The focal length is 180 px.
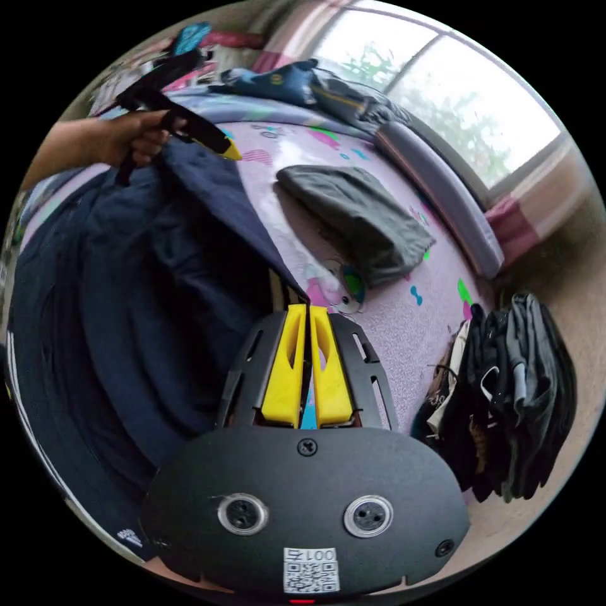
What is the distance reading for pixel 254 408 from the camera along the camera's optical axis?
6.1 centimetres

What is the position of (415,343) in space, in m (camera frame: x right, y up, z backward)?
(0.244, -0.077, -0.352)

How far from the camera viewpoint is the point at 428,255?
1.651 ft

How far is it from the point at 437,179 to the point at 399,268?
0.830 metres

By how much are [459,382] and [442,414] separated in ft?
0.228

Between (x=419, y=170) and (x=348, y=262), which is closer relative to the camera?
(x=348, y=262)

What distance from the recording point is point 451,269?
0.562 meters

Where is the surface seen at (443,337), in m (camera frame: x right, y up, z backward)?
(0.383, -0.078, -0.406)

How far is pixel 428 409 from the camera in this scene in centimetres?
26.4

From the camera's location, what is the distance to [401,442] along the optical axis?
0.140ft

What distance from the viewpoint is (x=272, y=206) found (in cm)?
31.9

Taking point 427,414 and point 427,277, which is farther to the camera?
point 427,277

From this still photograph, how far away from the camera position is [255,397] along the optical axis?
64 mm

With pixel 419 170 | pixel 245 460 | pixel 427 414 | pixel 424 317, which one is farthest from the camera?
pixel 419 170

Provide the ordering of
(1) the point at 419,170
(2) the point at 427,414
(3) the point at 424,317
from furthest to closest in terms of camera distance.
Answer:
(1) the point at 419,170
(3) the point at 424,317
(2) the point at 427,414

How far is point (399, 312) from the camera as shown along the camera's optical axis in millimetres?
360

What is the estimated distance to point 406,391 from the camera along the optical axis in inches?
12.06

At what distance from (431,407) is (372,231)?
1.141ft

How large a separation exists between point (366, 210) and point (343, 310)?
0.231 meters

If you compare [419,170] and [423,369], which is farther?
[419,170]

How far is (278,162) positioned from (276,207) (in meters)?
0.198

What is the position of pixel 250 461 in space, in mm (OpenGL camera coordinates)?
(-16, -45, -39)

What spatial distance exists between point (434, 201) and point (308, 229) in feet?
2.859
